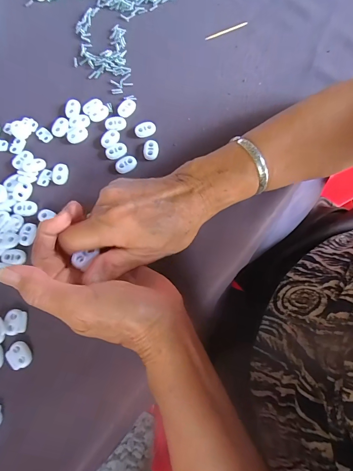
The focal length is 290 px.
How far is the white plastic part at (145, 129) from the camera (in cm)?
31.5
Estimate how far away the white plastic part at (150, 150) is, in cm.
30.8
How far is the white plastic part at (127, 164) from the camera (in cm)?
30.4
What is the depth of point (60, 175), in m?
0.300
